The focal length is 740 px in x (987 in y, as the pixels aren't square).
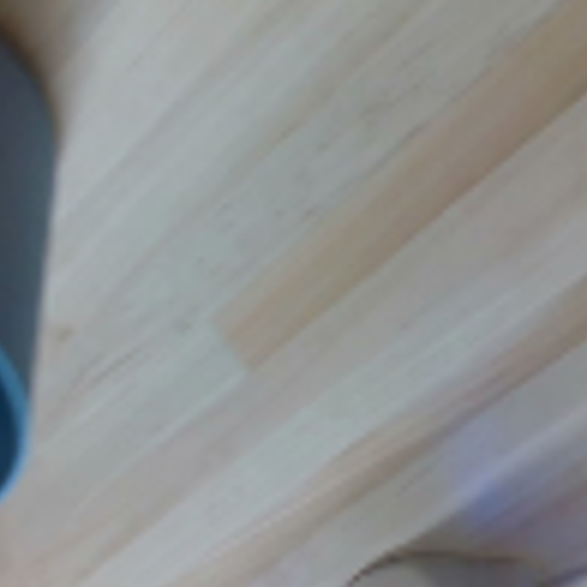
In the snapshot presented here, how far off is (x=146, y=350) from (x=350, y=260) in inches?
4.02

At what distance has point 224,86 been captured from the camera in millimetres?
288

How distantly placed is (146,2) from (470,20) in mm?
120

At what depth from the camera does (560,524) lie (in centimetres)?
45.9

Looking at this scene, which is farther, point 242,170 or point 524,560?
point 524,560

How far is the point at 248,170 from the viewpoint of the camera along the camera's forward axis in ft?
1.01

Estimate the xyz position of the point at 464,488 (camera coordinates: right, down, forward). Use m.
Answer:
(0.101, 0.086, 0.432)

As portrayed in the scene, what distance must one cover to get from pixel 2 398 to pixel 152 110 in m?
0.10

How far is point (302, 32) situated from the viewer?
0.28 metres

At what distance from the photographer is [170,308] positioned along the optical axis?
342 mm

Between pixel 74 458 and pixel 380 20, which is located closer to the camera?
pixel 380 20

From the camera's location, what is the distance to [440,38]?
11.22 inches

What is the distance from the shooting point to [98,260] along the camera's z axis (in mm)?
325

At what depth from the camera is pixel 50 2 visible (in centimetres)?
26.6

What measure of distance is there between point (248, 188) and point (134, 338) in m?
0.08

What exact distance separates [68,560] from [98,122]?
22.3 centimetres

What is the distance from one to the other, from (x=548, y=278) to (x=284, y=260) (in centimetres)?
12.8

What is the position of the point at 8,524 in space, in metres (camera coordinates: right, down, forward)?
(-0.155, 0.095, 0.411)

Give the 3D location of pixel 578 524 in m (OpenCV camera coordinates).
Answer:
(0.179, 0.109, 0.461)

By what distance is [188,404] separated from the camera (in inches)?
14.77

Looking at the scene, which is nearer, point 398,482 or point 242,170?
point 242,170
